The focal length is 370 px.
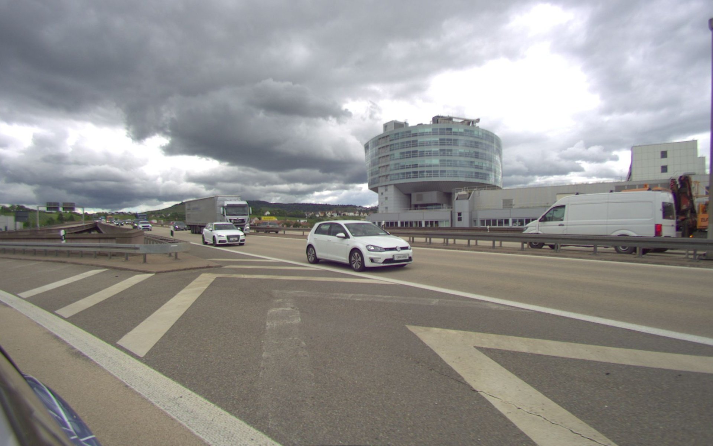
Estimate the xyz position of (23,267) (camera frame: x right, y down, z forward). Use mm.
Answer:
(-14251, 1946, 16120)

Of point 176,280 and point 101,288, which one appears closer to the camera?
point 101,288

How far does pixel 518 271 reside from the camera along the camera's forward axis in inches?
402

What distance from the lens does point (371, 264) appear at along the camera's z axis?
1124 cm

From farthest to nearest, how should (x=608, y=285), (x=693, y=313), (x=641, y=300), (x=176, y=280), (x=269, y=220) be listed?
(x=269, y=220), (x=176, y=280), (x=608, y=285), (x=641, y=300), (x=693, y=313)

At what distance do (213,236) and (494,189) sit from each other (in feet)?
217

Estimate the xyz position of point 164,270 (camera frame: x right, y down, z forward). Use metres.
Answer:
(-6.30, 1.59, 12.54)

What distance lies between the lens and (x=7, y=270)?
603 inches

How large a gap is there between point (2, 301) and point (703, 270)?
1719cm

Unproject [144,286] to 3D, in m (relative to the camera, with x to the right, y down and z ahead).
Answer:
(-5.37, 1.64, 9.63)

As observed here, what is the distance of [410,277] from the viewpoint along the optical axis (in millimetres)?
9699

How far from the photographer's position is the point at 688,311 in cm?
566

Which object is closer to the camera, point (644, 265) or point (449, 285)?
point (449, 285)

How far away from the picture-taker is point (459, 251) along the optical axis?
16600mm

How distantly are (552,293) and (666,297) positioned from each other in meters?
1.82

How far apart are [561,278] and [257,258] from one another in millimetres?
12189

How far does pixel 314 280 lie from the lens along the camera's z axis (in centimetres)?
961

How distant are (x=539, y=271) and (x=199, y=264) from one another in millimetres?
11650

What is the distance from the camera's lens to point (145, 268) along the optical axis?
13220mm

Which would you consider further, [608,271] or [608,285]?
[608,271]

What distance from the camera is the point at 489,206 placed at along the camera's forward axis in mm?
76002

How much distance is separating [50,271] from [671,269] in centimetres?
2048

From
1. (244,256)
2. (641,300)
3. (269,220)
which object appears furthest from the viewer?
(269,220)
